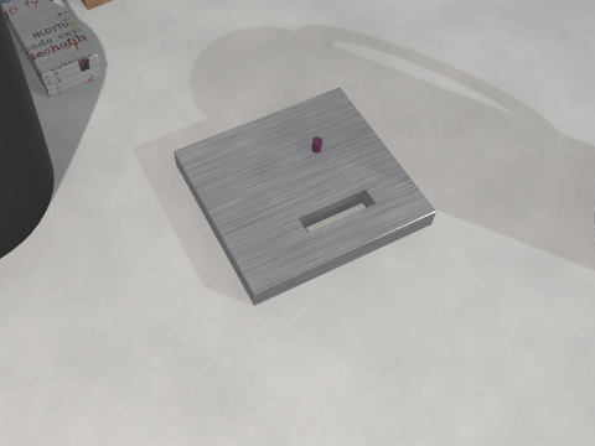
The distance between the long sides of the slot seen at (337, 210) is 0.01 m.
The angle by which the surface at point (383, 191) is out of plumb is 90°.
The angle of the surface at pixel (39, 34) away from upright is 90°.
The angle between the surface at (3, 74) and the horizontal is 88°.
